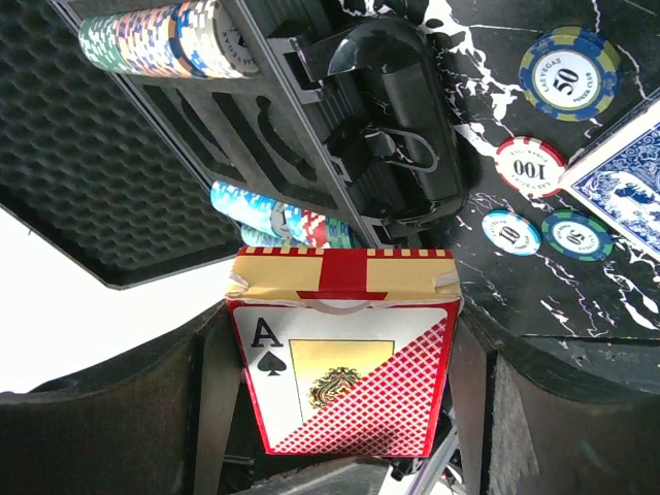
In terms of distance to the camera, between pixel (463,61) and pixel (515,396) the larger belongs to pixel (463,61).
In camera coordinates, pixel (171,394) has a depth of 88 mm.
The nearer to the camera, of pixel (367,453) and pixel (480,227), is pixel (367,453).
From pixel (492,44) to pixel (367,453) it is 181 mm.
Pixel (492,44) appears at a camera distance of 194 mm.
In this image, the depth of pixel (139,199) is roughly 494 mm.
